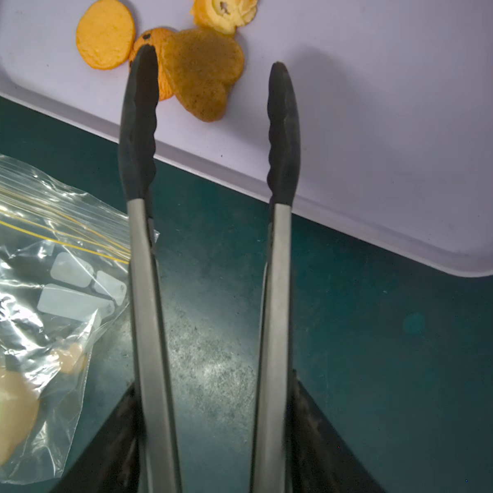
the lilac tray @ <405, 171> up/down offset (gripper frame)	4.7 centimetres up.
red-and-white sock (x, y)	Not in the image.
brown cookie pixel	<204, 72>
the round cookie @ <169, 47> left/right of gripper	Left.
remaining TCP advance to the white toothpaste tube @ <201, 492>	White toothpaste tube not found.
